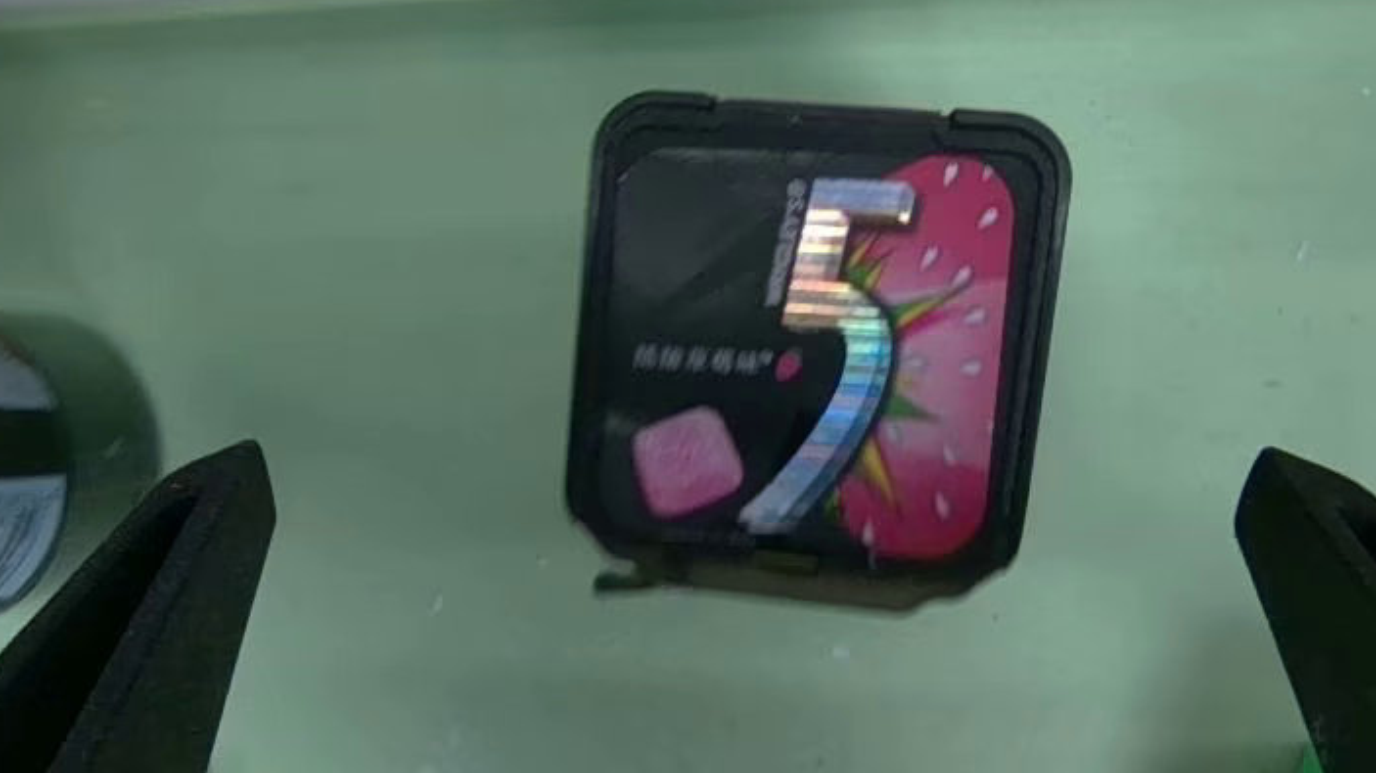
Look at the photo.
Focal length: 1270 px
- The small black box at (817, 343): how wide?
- Around 4.1 centimeters across.
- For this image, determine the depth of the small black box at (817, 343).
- The depth is 11.1 centimeters.
